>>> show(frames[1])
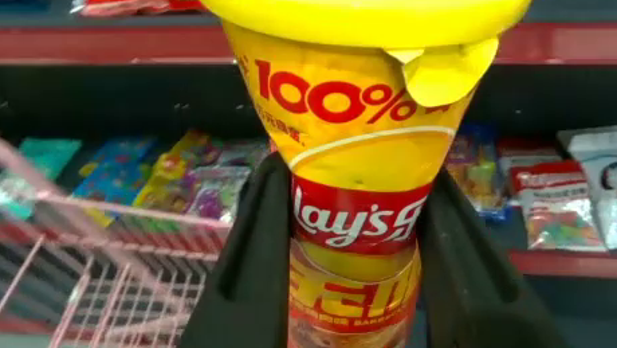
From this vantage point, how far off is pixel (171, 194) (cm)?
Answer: approx. 85.7 centimetres
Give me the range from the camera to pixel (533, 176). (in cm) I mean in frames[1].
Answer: approx. 77.4 centimetres
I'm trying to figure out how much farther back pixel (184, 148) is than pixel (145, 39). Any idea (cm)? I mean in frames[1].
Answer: approx. 43.2 centimetres
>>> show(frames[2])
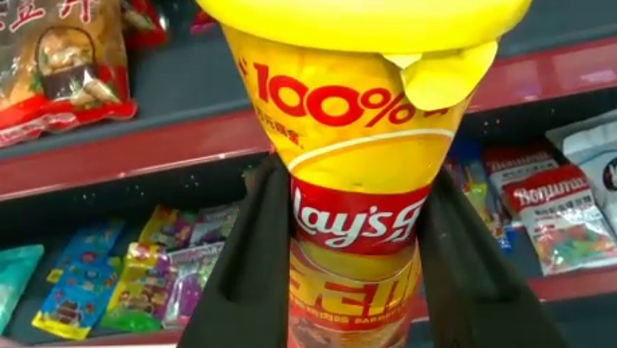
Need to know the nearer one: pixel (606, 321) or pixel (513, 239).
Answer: pixel (513, 239)
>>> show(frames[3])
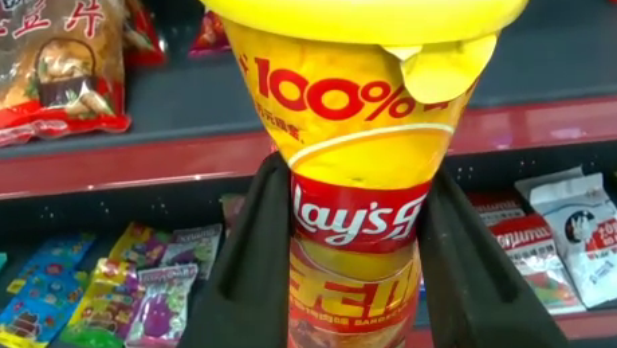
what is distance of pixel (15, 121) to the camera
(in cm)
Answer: approx. 45.3 centimetres
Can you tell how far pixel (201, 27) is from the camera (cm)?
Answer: approx. 56.6 centimetres
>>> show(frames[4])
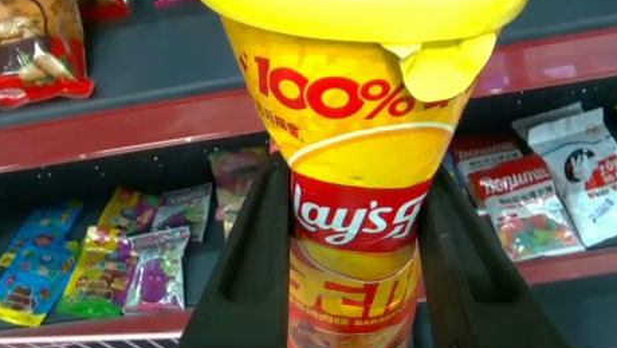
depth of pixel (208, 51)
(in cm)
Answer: approx. 42.2 centimetres
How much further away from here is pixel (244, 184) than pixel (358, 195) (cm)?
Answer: approx. 73.8 centimetres
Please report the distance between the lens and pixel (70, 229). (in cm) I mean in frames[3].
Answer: approx. 93.1 centimetres
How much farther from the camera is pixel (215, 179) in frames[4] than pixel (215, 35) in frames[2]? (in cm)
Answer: 34.4 centimetres
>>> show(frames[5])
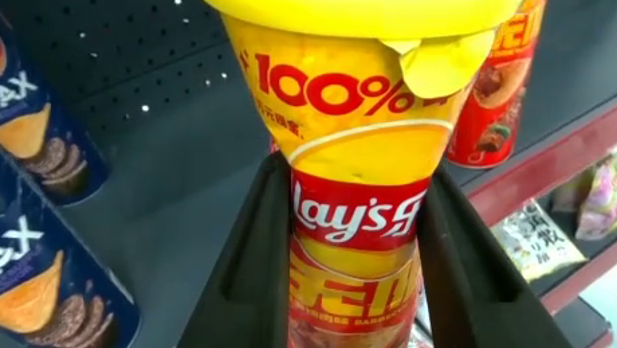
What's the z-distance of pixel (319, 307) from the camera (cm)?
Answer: approx. 12.5 centimetres
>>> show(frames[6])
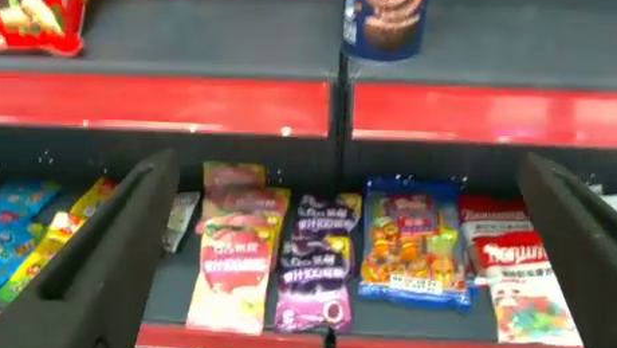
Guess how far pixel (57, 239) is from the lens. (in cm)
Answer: approx. 72.7 centimetres
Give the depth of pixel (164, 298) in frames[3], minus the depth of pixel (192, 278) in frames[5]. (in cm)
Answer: 41.5 centimetres
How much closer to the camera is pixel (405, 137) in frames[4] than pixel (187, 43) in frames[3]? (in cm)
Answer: 50.3 centimetres
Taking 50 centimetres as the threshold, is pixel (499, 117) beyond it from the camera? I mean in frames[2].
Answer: yes
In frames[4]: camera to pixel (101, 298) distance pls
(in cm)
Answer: approx. 72.1 centimetres
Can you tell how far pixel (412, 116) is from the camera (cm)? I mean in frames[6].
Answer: approx. 32.2 centimetres
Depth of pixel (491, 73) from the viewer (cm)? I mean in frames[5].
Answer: approx. 31.3 centimetres
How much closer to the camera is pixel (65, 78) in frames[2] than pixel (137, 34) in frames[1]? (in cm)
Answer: 7.9 centimetres
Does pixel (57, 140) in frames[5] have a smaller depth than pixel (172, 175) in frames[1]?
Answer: yes
